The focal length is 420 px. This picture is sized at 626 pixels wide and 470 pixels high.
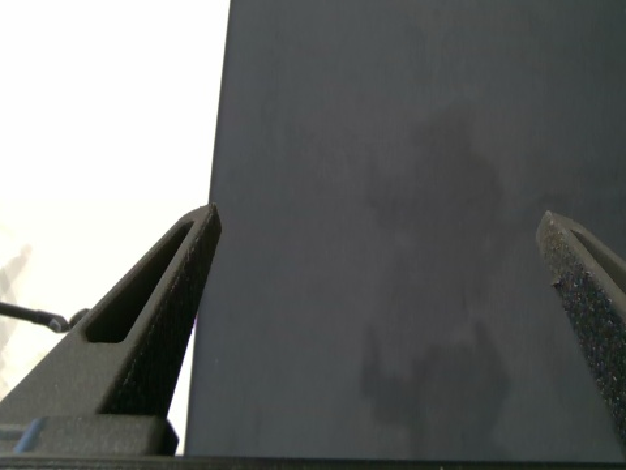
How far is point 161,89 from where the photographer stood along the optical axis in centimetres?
56.3

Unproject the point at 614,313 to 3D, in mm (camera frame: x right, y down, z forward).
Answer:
(63, 16, 83)

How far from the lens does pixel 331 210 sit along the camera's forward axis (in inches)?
17.73

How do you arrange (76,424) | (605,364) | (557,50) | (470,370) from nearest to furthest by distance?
(76,424)
(605,364)
(470,370)
(557,50)

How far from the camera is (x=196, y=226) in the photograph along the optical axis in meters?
0.108

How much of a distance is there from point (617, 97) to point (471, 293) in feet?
0.776

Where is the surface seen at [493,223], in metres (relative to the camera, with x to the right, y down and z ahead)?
(0.174, -0.011, 0.396)

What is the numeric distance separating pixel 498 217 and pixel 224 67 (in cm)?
37.3

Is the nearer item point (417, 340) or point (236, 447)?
point (417, 340)

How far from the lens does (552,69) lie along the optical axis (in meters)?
0.409

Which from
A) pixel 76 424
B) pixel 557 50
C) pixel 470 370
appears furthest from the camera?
pixel 557 50

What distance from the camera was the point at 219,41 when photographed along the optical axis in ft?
1.797

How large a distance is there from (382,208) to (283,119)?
0.161 meters

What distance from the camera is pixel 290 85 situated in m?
0.500

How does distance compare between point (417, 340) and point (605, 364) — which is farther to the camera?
point (417, 340)

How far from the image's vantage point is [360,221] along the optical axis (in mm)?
438

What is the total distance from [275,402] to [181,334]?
0.362 m

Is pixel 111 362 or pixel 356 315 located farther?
pixel 356 315

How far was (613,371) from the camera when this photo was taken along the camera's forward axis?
85mm

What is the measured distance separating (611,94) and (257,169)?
14.59 inches

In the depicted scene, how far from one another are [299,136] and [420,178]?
14.6cm

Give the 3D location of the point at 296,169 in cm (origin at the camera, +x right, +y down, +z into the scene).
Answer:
(-1.7, -7.3, 47.4)

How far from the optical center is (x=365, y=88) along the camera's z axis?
0.469m
